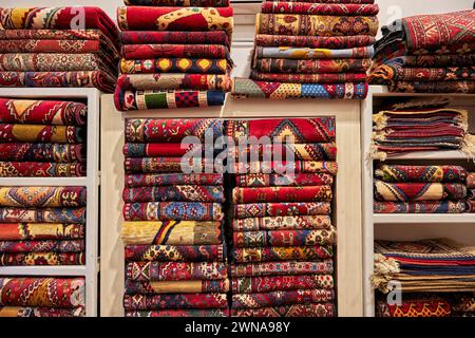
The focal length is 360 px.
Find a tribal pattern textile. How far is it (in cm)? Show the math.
Pixel: (296, 90)
Edge pixels: (231, 89), (366, 92)
Span in the image = √((366 − 231)² + (92 − 89)²) = 135 px
True span ≈ 59.3 cm
Depth = focal length × true span / span in the image = 360 × 59.3 / 135 = 158.1 cm
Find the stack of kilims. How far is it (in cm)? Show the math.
Pixel: (172, 222)
Edge pixels: (166, 120), (178, 315)
Span in the image = √((178 − 166)² + (315 − 120)²) = 195 px
True span ≈ 86.1 cm
Depth = focal length × true span / span in the image = 360 × 86.1 / 195 = 159.0 cm
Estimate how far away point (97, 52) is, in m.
1.655
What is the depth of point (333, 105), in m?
1.636
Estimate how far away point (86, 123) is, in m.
1.661
